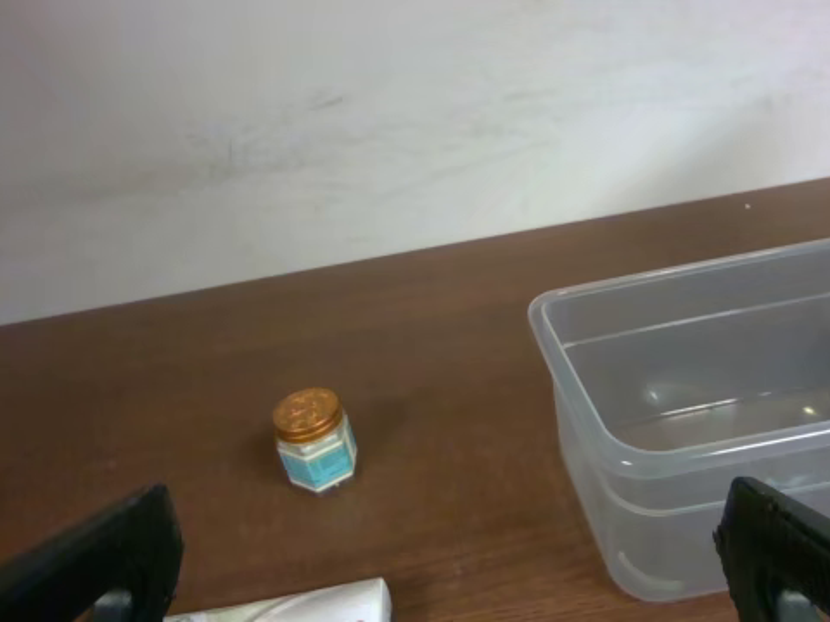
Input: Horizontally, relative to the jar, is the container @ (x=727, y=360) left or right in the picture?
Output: Right.
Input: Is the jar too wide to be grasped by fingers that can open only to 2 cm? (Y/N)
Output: Y.
